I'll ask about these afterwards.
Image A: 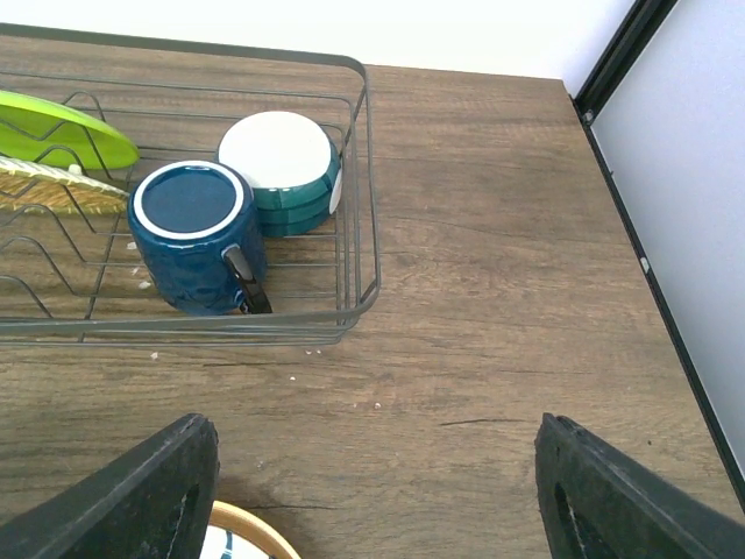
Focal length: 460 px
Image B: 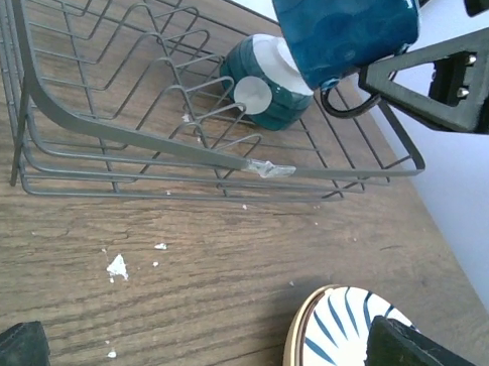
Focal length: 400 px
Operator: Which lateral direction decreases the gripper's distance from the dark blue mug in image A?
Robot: Left.
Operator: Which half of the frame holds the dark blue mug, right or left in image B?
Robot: Right.
